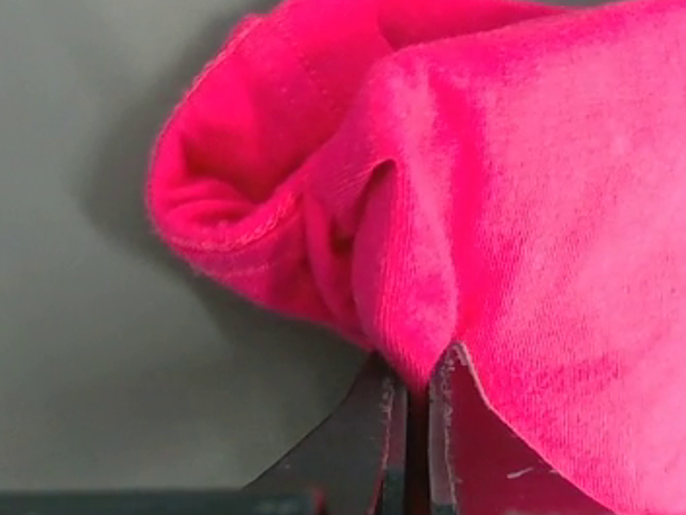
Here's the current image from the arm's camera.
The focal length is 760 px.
How far is pixel (24, 226) from pixel (467, 360)?
A) 15.2 centimeters B) 7.4 centimeters C) 3.6 centimeters
-> B) 7.4 centimeters
Find the depth of pixel (306, 51).
A) 2.9 centimeters B) 1.4 centimeters C) 6.0 centimeters D) 12.7 centimeters
-> D) 12.7 centimeters
At what distance from the camera does pixel (306, 203) appear?
A) 22.9 centimeters B) 6.3 centimeters C) 12.0 centimeters D) 43.8 centimeters
-> C) 12.0 centimeters
Determine the distance from pixel (416, 273) to pixel (587, 465).
A) 26.4 centimeters B) 52.8 centimeters C) 6.6 centimeters D) 13.2 centimeters
-> C) 6.6 centimeters
Checking: how far is pixel (587, 465) from my camera right now?
A) 29.5 centimeters B) 15.1 centimeters
-> B) 15.1 centimeters
